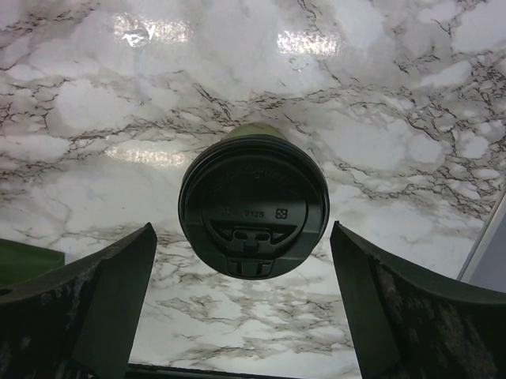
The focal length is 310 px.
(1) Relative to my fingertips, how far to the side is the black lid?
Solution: 6mm right
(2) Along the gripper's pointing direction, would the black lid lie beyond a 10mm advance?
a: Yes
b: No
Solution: a
